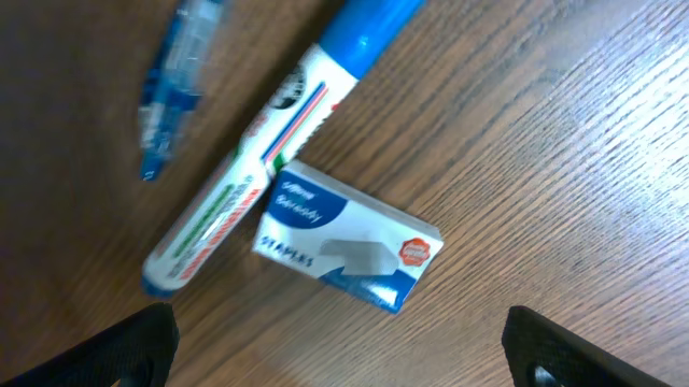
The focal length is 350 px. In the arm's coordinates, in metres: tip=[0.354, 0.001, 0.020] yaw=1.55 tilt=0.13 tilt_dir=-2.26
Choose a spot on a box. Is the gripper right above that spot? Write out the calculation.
Box: at (334, 234)
Where the gripper would land: (346, 285)
Offset right in the picture: about -0.004 m
Offset up in the picture: about 0.018 m
Picture right, in the arm's axes = (cos(yaw), sin(yaw)) = (cos(1.55), sin(1.55)) = (0.021, 1.000)
Picture up, in the arm's axes = (-sin(yaw), cos(yaw)) = (-1.000, 0.021)
Move = offset right * picture right + offset up * picture up = -0.004 * (0.021, 1.000) + 0.018 * (-1.000, 0.021) = (-0.018, -0.004) m
Goal = tip + move = (0.354, 0.001) + (-0.018, -0.004) = (0.336, -0.003) m
Distance to move = sqrt((-0.018)^2 + (-0.004)^2) = 0.018 m
Lined up (within 0.02 m)? 0.018 < 0.02, so yes
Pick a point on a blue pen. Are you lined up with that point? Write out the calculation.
Blue pen: at (170, 96)
Where the gripper would land: (346, 285)
Offset right in the picture: about -0.053 m
Offset up in the picture: about 0.057 m
Picture right, in the arm's axes = (cos(yaw), sin(yaw)) = (cos(1.55), sin(1.55)) = (0.021, 1.000)
Picture up, in the arm's axes = (-sin(yaw), cos(yaw)) = (-1.000, 0.021)
Move = offset right * picture right + offset up * picture up = -0.053 * (0.021, 1.000) + 0.057 * (-1.000, 0.021) = (-0.058, -0.052) m
Goal = tip + move = (0.354, 0.001) + (-0.058, -0.052) = (0.296, -0.051) m
Distance to move = sqrt((-0.058)^2 + (-0.052)^2) = 0.078 m
Lined up (within 0.02 m)? 0.078 >= 0.02, so no
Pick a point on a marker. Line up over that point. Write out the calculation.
Marker: at (369, 22)
Where the gripper would land: (346, 285)
Offset right in the picture: about 0.004 m
Offset up in the picture: about 0.075 m
Picture right, in the arm's axes = (cos(yaw), sin(yaw)) = (cos(1.55), sin(1.55)) = (0.021, 1.000)
Picture up, in the arm's axes = (-sin(yaw), cos(yaw)) = (-1.000, 0.021)
Move = offset right * picture right + offset up * picture up = 0.004 * (0.021, 1.000) + 0.075 * (-1.000, 0.021) = (-0.075, 0.006) m
Goal = tip + move = (0.354, 0.001) + (-0.075, 0.006) = (0.279, 0.007) m
Distance to move = sqrt((-0.075)^2 + 0.006^2) = 0.075 m
Lined up before moving (within 0.02 m)? 0.075 >= 0.02, so no
